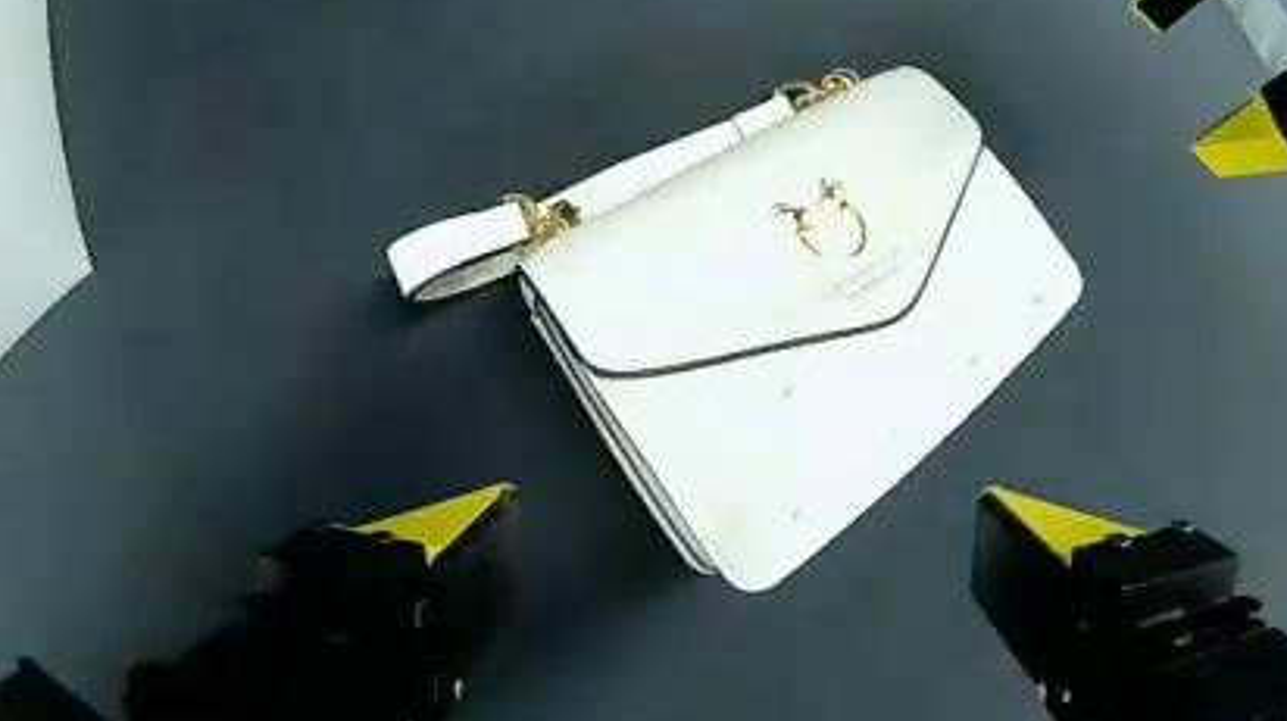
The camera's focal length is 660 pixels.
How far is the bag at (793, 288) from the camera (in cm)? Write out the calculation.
Real span ≈ 13.5 cm
Edge pixels: (704, 162), (916, 463)
Span in pixels = √((916 - 704)² + (463 - 162)²) = 368 px
Depth = focal length × real span / span in pixels = 660 × 13.5 / 368 = 24.2 cm
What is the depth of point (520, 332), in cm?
25.1
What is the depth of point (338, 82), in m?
0.254
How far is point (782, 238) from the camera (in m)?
0.237
